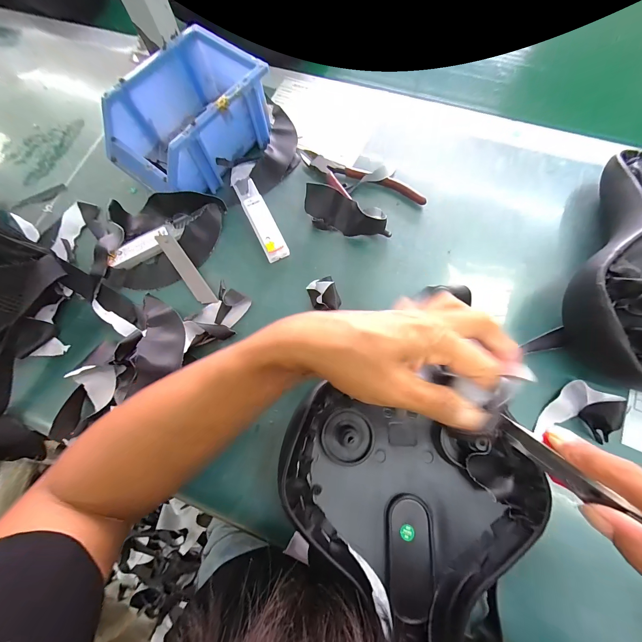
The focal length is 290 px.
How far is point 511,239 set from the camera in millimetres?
321

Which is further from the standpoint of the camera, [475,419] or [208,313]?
[208,313]

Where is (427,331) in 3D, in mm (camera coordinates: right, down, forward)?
(60, 6, 161)

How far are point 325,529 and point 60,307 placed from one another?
35.0cm

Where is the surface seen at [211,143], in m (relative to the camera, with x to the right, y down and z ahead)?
(-0.120, -0.195, 0.316)

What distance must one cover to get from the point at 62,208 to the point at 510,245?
0.54 m

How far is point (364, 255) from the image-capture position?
32.4cm

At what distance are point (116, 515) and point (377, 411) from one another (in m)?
0.19

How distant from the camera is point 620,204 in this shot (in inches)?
11.36

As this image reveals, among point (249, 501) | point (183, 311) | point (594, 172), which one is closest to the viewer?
point (249, 501)

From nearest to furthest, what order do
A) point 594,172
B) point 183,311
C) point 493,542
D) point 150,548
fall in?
point 493,542
point 183,311
point 594,172
point 150,548

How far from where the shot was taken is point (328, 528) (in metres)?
0.20

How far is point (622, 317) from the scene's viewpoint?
236 millimetres

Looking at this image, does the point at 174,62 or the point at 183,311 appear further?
the point at 174,62

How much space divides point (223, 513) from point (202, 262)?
25.2 cm

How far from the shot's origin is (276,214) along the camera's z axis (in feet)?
1.09

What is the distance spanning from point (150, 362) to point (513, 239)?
1.294ft

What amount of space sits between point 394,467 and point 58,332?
1.207ft

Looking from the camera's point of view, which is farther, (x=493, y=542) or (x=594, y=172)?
(x=594, y=172)

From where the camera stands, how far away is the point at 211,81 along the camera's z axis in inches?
15.24

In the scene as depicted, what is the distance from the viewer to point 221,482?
10.24 inches

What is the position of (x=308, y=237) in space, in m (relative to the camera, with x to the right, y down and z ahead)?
(-0.014, -0.097, 0.333)

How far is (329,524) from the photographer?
198 millimetres
